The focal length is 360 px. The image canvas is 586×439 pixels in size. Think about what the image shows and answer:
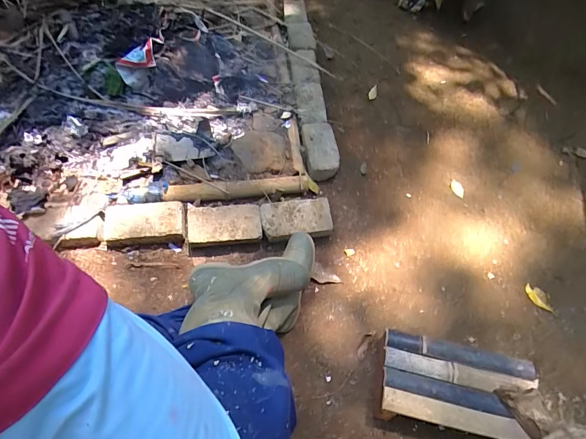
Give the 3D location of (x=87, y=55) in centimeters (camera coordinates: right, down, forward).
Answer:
(-90.8, -72.4, 159.0)

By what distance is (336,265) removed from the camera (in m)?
1.09

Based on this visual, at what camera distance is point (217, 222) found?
105.3cm

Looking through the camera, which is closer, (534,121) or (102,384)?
(102,384)

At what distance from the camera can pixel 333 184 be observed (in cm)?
124.9

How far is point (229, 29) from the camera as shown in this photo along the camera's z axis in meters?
1.63

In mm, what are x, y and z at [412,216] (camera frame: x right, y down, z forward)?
(402, -11, 1207)

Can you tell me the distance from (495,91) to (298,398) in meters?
1.51

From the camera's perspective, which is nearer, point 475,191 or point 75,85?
point 475,191

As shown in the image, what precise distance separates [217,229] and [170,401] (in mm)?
860

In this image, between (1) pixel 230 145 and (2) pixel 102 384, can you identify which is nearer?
(2) pixel 102 384

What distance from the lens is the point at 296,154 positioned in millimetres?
1259

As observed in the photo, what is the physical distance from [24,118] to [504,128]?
1.83m

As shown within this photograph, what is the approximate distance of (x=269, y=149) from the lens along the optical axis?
122.5 cm

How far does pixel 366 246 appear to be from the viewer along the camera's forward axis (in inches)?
44.92

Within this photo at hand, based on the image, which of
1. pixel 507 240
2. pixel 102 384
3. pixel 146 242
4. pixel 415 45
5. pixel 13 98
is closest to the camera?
pixel 102 384

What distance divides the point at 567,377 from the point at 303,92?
1.21 metres

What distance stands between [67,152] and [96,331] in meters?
1.27

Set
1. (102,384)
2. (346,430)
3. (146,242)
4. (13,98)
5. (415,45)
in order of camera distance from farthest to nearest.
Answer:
(415,45), (13,98), (146,242), (346,430), (102,384)

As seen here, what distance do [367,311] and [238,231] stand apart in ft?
1.43

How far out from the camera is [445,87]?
156.4cm

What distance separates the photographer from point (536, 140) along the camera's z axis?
1469mm

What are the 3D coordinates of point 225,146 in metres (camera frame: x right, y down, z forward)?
(-0.230, -0.251, 1.233)
